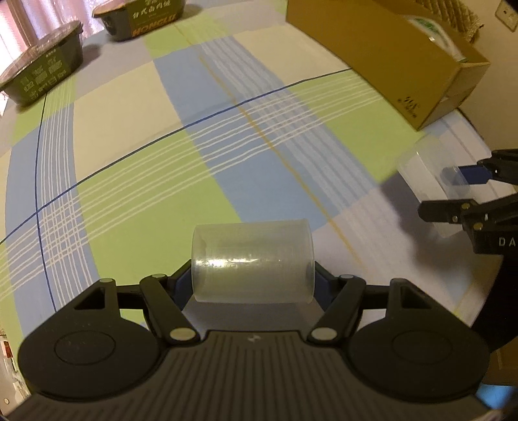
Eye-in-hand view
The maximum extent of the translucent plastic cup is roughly 6.8 cm.
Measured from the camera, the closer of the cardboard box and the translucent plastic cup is the translucent plastic cup.
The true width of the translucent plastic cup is 4.7 cm.
